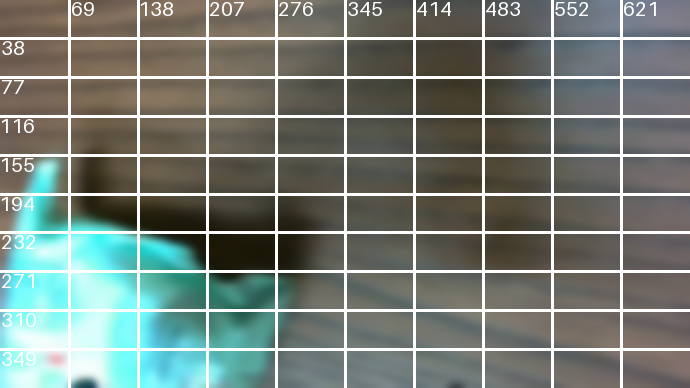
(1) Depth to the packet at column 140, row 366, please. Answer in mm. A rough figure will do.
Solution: 112
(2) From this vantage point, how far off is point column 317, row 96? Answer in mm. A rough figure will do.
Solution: 123
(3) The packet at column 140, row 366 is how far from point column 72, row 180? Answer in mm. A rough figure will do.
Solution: 63
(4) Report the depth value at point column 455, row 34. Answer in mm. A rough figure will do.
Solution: 115
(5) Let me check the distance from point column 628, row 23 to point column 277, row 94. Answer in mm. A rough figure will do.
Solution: 74
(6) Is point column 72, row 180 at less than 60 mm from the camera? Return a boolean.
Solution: False
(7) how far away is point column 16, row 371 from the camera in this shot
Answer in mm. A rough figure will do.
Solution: 125
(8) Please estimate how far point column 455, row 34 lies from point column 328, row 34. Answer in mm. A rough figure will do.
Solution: 28
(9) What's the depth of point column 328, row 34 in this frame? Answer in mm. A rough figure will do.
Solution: 120
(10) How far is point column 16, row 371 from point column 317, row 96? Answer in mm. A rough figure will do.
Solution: 106
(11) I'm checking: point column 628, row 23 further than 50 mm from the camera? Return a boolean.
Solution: True
